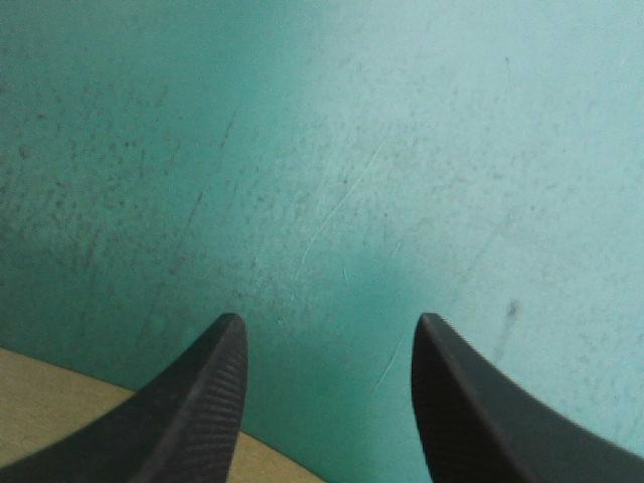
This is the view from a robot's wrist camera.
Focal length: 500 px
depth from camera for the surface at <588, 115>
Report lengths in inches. 11.1 in
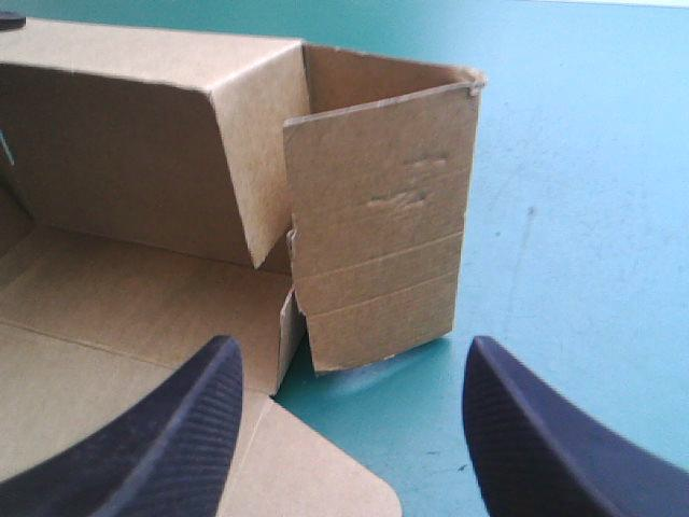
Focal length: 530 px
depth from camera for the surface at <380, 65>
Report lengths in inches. 11.2 in
